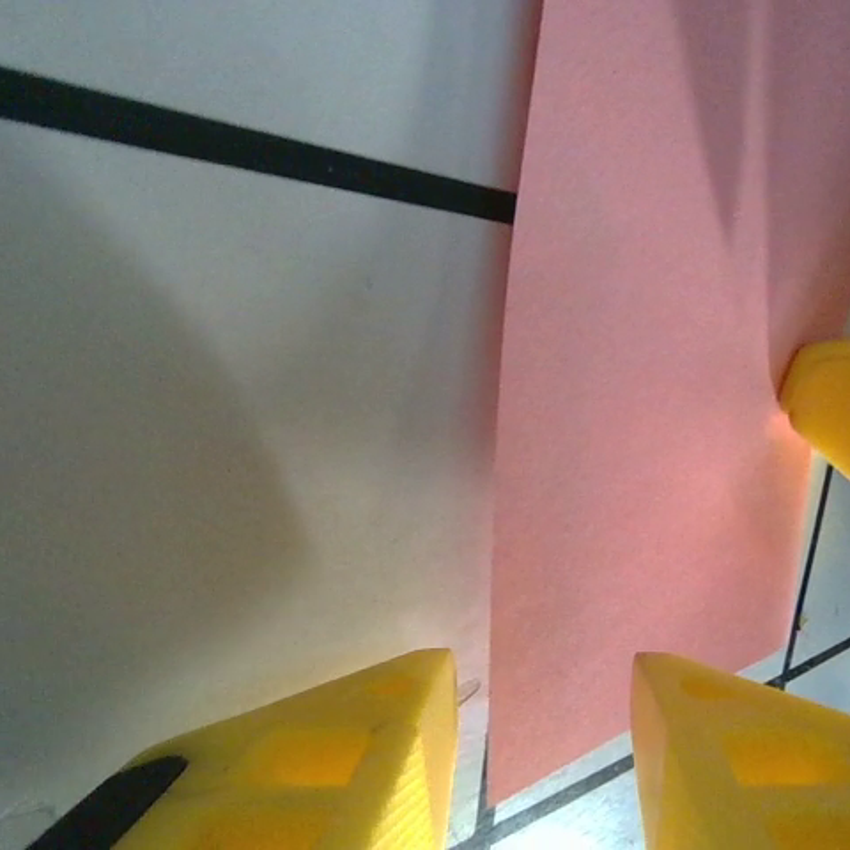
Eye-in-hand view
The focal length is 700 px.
Relative to my fingertips, how far to the side is the paper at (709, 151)? Use inches. A rough figure will do. 1 in to the right, approximately.
How far forward along the tool axis does the paper sit relative to the gripper's fingertips? Use inches. A rough figure will do. 2 in from the fingertips.
